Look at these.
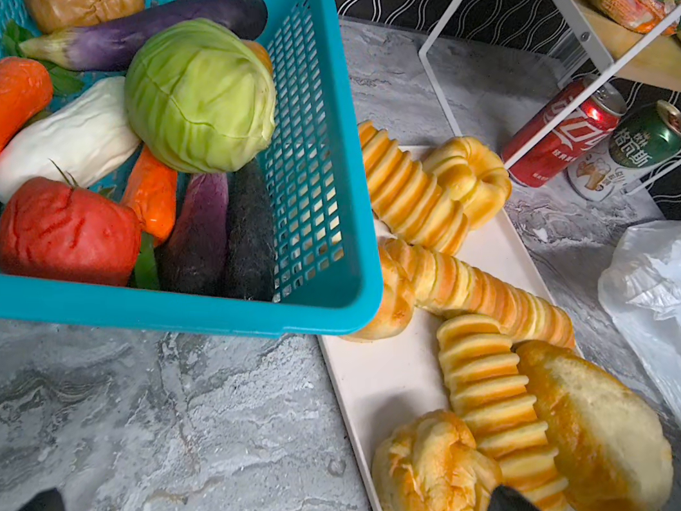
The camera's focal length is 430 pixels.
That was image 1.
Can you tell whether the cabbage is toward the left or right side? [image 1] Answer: left
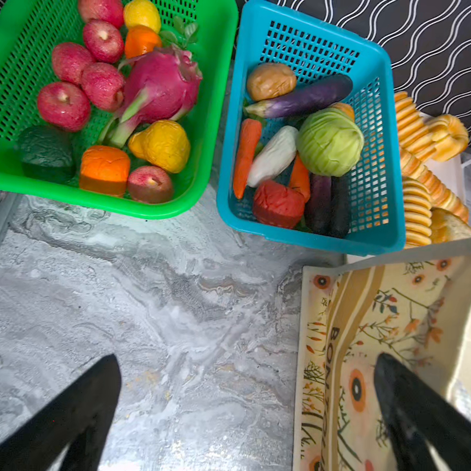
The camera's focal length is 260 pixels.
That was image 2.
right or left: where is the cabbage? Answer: right
